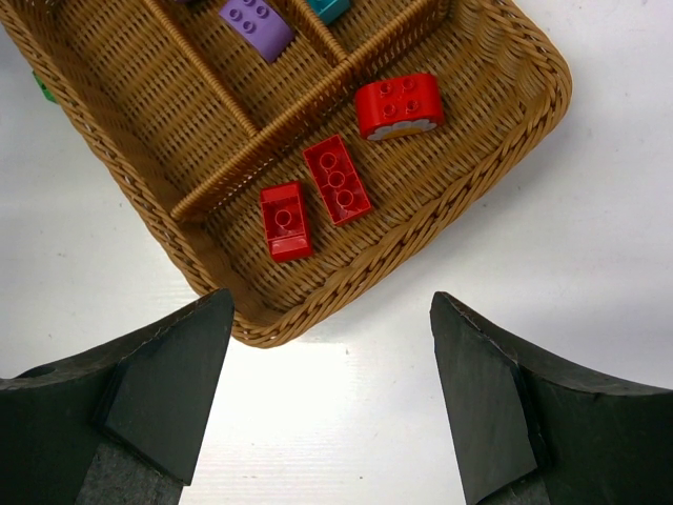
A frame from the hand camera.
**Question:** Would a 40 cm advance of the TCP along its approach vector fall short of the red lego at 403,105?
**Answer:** no

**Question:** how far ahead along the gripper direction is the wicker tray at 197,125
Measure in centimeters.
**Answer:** Estimated 23.0 cm.

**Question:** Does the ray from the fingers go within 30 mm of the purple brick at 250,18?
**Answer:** no

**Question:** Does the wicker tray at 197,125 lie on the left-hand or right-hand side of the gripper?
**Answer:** Left, no doubt.

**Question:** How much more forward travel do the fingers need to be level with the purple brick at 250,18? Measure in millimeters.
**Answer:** Close to 272 mm.

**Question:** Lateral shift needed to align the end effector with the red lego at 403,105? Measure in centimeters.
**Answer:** 4.5 cm to the right, more or less.

